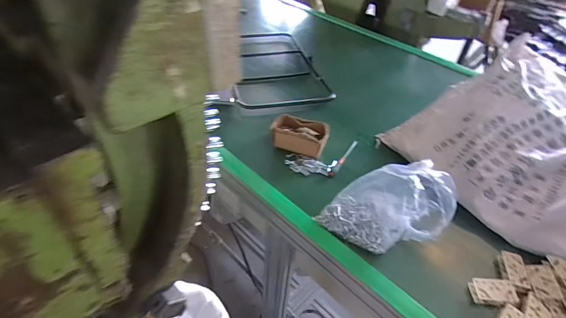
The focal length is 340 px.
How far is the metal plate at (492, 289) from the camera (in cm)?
67.2
